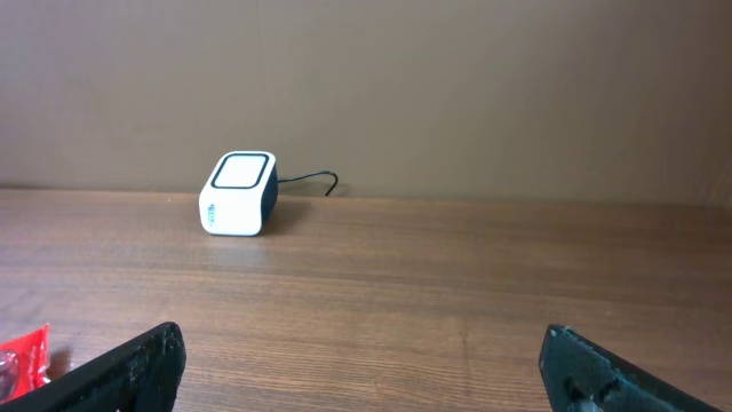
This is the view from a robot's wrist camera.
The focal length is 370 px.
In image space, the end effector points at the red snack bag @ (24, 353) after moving down.
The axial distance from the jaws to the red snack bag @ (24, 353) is 15 cm.
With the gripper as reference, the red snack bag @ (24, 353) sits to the left.
